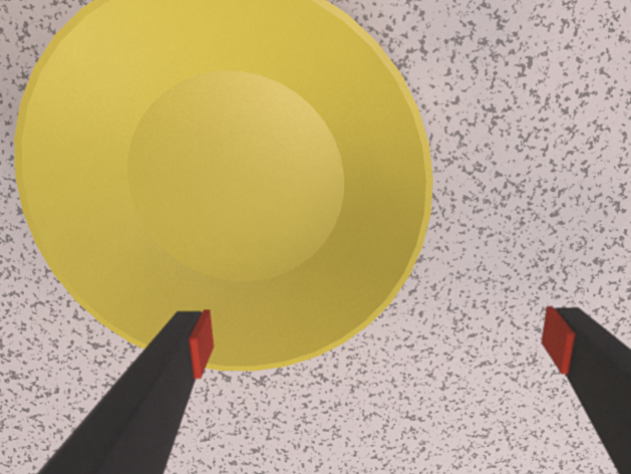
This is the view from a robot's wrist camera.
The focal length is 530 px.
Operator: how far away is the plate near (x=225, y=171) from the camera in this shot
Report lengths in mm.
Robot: 248 mm
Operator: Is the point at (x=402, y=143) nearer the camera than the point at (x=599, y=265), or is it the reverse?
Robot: the point at (x=402, y=143)
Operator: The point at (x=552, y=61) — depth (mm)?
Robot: 227 mm
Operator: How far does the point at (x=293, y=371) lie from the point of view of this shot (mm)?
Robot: 287 mm
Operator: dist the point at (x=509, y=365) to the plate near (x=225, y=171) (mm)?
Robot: 181 mm
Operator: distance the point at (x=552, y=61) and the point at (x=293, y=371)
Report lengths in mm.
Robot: 200 mm
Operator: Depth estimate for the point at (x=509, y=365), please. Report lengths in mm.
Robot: 279 mm
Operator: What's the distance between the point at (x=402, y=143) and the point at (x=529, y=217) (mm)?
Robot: 79 mm
